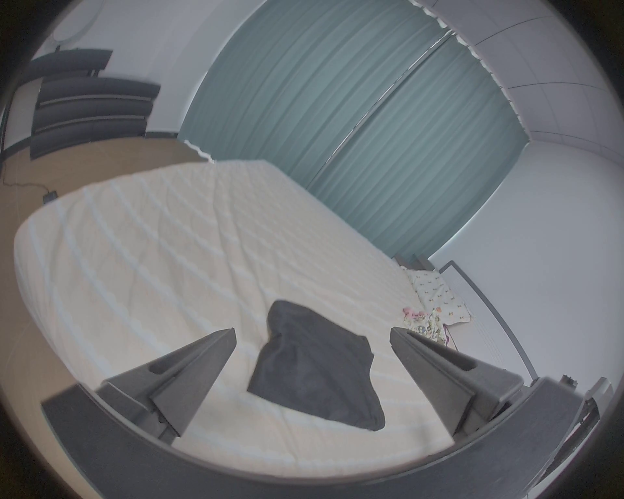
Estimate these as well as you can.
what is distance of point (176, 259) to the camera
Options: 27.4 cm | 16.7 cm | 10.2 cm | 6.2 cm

27.4 cm

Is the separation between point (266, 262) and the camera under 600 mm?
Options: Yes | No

Yes

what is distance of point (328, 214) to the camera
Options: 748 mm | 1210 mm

1210 mm

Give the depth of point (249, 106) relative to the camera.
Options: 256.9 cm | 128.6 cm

128.6 cm

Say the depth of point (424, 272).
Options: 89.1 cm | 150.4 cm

150.4 cm

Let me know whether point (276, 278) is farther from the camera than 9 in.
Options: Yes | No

Yes

